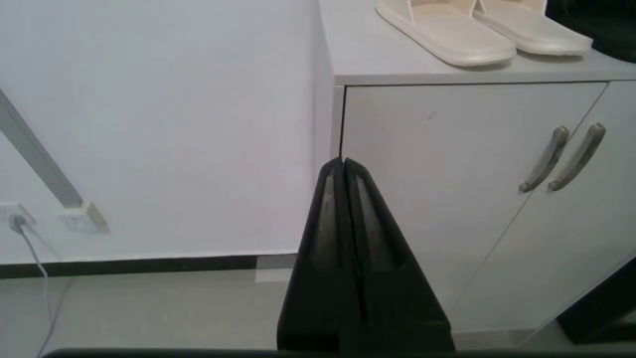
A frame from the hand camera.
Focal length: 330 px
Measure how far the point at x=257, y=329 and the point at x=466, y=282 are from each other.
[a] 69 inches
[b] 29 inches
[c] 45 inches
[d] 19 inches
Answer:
[d]
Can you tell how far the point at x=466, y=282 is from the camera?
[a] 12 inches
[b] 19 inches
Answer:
[b]
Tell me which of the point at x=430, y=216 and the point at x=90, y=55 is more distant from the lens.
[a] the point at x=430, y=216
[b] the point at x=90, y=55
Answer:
[b]
